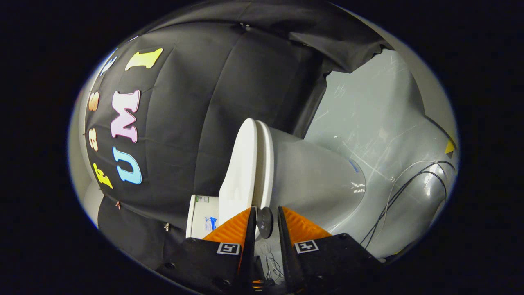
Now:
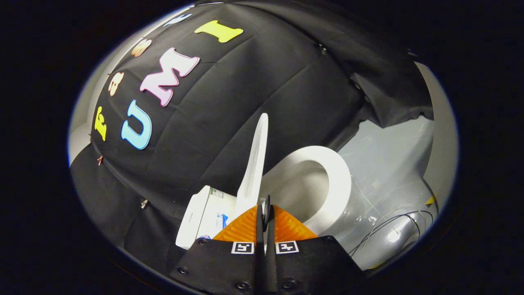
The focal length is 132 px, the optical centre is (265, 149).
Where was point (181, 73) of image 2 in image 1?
[133, 110]
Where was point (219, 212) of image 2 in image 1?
[207, 216]
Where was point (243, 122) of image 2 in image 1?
[201, 125]
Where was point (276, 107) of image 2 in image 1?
[225, 98]
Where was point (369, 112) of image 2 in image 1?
[331, 63]
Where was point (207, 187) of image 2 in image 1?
[193, 196]
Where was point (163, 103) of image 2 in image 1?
[134, 140]
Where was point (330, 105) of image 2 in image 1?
[279, 73]
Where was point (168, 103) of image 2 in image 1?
[137, 138]
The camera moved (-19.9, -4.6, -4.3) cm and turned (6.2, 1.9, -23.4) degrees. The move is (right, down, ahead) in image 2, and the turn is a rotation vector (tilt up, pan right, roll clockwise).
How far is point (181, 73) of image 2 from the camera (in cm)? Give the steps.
Same point in image 1: (133, 110)
Lens distortion: too large to triangulate
Depth ≈ 55.5 cm
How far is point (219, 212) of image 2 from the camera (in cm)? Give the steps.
Same point in image 1: (207, 216)
Lens distortion: too large to triangulate
Depth ≈ 47.1 cm
